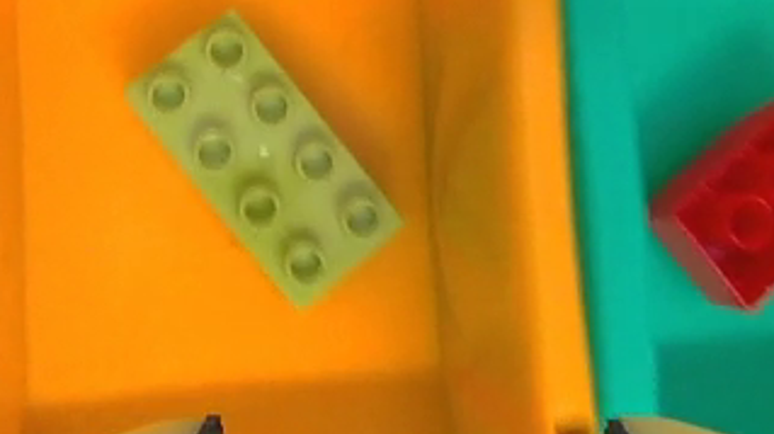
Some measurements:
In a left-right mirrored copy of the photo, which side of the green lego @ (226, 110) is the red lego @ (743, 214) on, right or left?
left

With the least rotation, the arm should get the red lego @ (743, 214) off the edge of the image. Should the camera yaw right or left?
left

